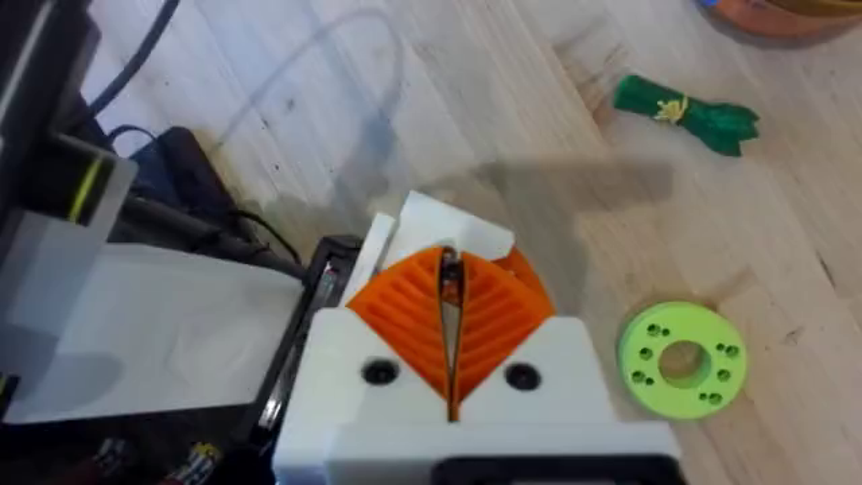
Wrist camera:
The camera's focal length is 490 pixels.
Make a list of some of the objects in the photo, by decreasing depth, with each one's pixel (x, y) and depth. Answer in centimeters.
- lime green plastic ring: [721, 375]; 37.7 cm
- green cloth bundle: [722, 127]; 34.0 cm
- white paper sheet: [150, 329]; 16.8 cm

